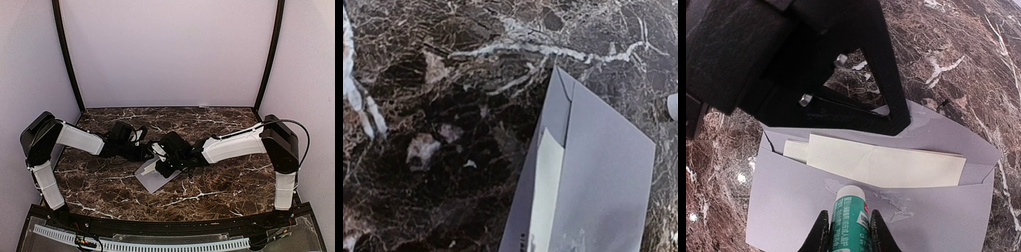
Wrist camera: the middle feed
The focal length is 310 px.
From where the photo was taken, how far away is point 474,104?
13.9 cm

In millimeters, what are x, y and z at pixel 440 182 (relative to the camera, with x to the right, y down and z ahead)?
(-29, 23, 123)

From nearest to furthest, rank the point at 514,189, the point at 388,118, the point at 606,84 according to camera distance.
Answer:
the point at 388,118 → the point at 514,189 → the point at 606,84

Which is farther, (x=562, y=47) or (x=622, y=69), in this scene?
(x=622, y=69)

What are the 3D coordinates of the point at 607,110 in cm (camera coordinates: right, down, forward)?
(6.4, -1.0, 19.3)

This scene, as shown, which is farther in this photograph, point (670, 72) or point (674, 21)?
point (674, 21)

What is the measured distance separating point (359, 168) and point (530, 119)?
0.086 m

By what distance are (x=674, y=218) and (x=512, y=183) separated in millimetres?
171

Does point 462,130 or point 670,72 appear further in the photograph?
point 670,72

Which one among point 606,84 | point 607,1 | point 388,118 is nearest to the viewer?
point 388,118

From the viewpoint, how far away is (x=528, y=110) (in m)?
0.156

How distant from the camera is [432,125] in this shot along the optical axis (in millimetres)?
125

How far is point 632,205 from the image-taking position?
192mm

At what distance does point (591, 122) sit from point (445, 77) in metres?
0.094

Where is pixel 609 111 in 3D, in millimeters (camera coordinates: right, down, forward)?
(65, -9, 194)

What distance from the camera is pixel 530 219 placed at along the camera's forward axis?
0.139 m

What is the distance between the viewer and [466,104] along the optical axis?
13.6cm

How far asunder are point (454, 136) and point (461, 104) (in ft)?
0.049

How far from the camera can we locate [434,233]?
0.118m

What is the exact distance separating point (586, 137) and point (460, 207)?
0.087 metres

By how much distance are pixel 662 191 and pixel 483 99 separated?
0.168 metres

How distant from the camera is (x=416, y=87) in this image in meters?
0.123

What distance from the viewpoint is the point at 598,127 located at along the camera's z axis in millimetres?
184
